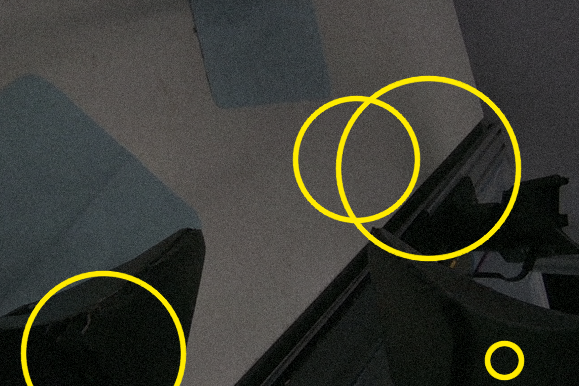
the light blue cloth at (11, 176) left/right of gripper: left
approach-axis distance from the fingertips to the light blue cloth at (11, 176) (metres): 0.045
